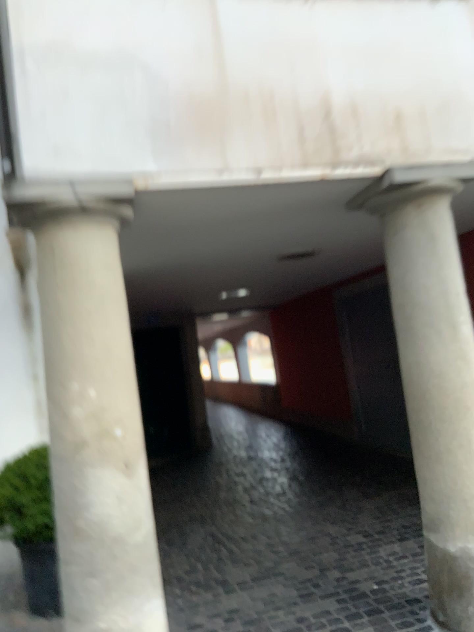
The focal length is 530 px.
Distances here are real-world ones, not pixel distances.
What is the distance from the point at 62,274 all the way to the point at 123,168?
500 mm

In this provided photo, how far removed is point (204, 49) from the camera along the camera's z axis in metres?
2.36

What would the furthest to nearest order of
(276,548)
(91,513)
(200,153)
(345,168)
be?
(276,548) → (345,168) → (200,153) → (91,513)

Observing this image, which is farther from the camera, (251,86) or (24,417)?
(24,417)

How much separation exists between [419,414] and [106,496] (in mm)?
1526

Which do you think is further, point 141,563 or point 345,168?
point 345,168

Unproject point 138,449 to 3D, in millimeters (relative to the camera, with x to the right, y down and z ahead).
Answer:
(-398, 571, 2166)

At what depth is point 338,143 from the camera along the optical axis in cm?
246

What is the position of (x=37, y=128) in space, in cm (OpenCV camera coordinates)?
(-80, -73, 214)

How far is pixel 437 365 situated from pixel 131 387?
143 cm

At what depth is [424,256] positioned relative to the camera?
8.44 feet

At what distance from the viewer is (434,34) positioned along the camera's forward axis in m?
2.64

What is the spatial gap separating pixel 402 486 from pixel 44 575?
301 centimetres

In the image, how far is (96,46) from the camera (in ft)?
7.36

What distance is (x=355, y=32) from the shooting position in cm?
255

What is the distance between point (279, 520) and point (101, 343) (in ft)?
8.62

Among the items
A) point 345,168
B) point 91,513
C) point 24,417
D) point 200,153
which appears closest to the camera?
point 91,513

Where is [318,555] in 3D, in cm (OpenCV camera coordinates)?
(53, 159, 342)

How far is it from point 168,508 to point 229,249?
2.36 meters

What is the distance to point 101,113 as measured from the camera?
2209 millimetres

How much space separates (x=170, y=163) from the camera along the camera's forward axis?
225cm

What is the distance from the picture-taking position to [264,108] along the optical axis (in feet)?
7.86

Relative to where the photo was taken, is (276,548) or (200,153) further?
(276,548)
